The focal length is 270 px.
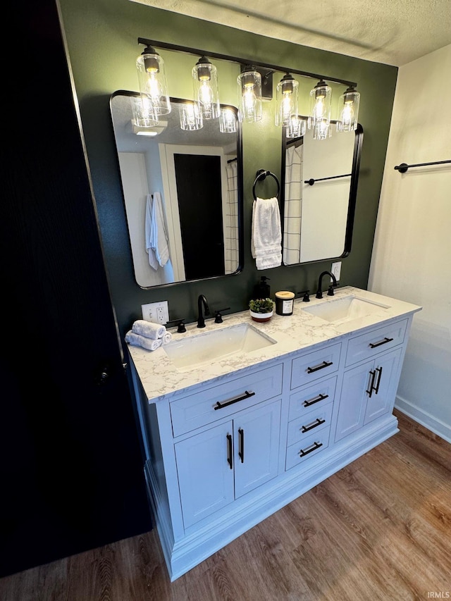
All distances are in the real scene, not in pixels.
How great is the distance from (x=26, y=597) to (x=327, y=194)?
2600mm

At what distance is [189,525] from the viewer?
121cm

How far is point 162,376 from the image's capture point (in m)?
1.05

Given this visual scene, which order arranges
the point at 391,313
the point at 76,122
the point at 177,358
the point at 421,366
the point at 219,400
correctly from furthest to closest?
the point at 421,366
the point at 391,313
the point at 177,358
the point at 219,400
the point at 76,122

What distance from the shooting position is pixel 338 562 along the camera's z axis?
1.25 m

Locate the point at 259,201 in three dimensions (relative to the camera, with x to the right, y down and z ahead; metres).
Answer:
(0.19, -0.56, 1.55)

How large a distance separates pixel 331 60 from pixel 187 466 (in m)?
2.22

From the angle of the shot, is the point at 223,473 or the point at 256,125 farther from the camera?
the point at 256,125

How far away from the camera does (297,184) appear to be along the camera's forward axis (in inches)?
66.8

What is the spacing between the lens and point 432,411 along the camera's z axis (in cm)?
195

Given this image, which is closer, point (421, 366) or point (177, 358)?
point (177, 358)

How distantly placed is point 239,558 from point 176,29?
2384 mm

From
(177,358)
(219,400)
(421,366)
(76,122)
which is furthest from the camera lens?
(421,366)

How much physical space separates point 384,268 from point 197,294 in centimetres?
148

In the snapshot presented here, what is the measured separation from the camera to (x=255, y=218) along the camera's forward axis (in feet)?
5.11

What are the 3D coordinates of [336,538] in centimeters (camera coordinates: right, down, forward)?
(54, 116, 134)

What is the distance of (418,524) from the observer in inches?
54.6

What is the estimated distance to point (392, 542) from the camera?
1312 mm

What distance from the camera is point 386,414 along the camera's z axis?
1875mm

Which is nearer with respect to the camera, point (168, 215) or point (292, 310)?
point (168, 215)

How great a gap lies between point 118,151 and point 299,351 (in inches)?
47.0

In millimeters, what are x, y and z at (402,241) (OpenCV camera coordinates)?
(1247, -418, 1936)

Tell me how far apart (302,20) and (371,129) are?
33.0 inches
